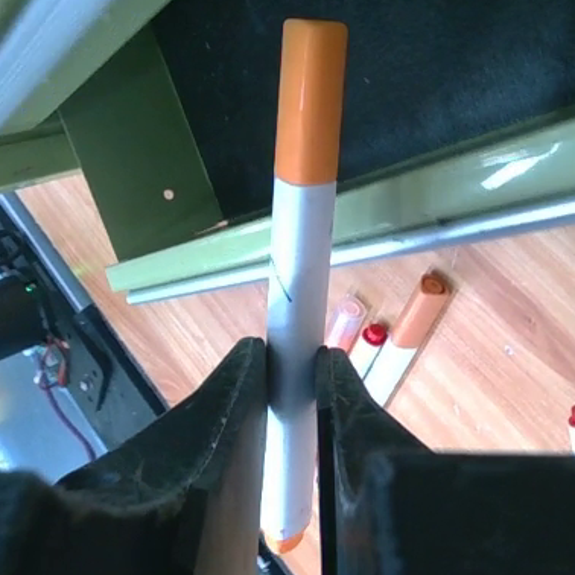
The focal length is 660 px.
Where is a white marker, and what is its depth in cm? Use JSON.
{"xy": [314, 41], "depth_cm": 11.8}
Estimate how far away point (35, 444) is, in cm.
76.3
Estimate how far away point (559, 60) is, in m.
0.17
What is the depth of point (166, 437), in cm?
8.7
